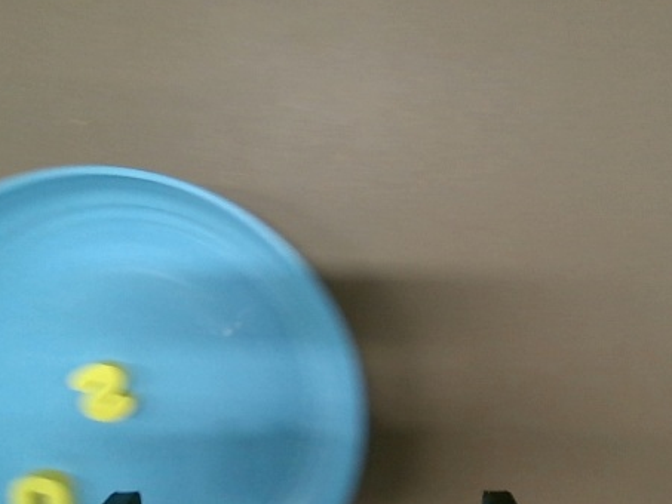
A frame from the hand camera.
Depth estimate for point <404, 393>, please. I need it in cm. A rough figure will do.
Approximately 25 cm
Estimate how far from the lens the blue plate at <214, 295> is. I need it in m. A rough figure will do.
Approximately 0.24 m
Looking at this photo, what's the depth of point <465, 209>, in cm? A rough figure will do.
Approximately 24 cm
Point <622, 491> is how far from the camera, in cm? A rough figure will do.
Approximately 25 cm
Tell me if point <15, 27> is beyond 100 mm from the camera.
Yep
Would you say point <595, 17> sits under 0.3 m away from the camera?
Yep
